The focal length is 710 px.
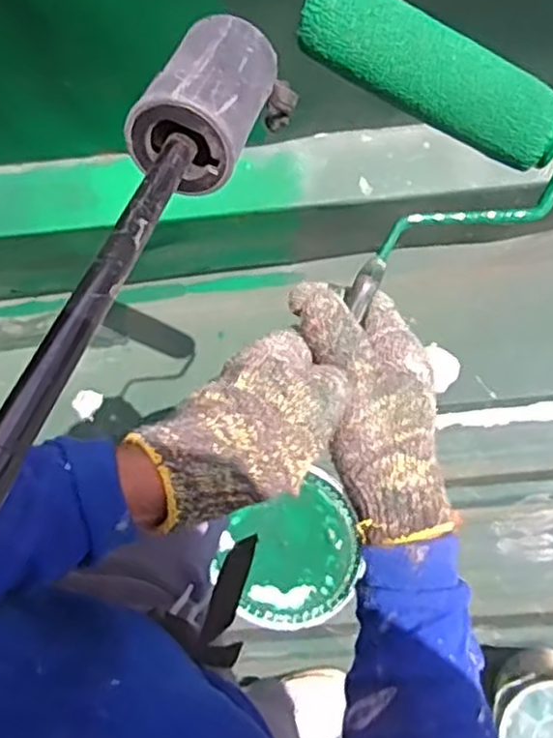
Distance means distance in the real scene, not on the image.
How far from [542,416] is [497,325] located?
193 mm

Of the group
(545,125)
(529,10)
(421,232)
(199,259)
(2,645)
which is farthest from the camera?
(199,259)

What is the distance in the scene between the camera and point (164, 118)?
0.657 ft

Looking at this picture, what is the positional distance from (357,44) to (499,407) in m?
1.016

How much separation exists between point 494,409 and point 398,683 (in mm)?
1027

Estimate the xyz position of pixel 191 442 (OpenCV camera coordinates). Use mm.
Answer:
(-41, 35, 347)

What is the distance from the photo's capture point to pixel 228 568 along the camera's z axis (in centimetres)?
58.4

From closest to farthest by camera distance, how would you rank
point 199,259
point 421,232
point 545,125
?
1. point 545,125
2. point 421,232
3. point 199,259

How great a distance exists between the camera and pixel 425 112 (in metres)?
0.463

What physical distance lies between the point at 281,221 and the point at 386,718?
3.853 feet

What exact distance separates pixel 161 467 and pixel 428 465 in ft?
0.499

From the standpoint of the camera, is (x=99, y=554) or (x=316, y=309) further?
(x=316, y=309)

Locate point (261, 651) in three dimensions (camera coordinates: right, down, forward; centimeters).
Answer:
(-2.8, 54.6, 140.9)

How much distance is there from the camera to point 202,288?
4.989 feet

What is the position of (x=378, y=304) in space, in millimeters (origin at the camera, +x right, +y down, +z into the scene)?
(63, -40, 438)

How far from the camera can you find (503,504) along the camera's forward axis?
1.342 meters

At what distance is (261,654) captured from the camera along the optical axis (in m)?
1.404

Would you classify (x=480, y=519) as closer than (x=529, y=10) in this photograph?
No

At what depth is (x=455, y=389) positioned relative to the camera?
53.64 inches

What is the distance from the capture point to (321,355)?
401mm

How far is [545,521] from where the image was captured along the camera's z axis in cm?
132.6

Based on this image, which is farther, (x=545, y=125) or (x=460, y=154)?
(x=460, y=154)

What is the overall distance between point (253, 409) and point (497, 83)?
26.8 cm
